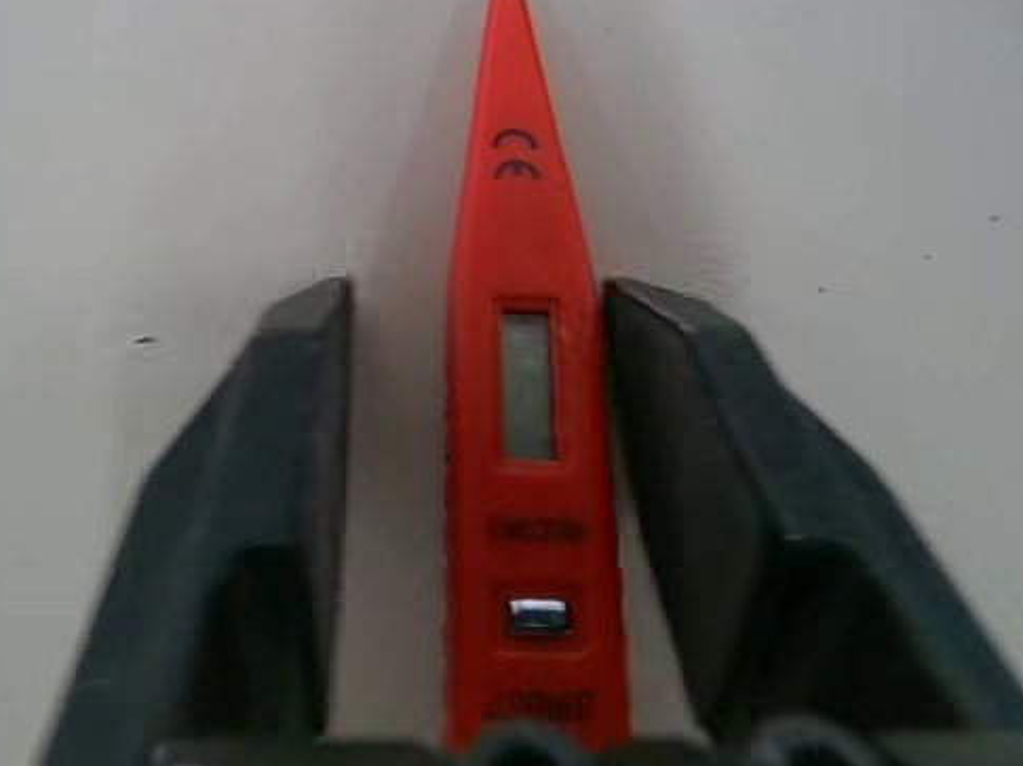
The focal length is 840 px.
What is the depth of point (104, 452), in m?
0.099
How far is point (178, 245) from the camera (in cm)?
10.9
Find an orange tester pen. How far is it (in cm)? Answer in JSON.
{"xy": [524, 393], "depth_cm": 8.9}
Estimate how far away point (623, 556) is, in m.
0.095
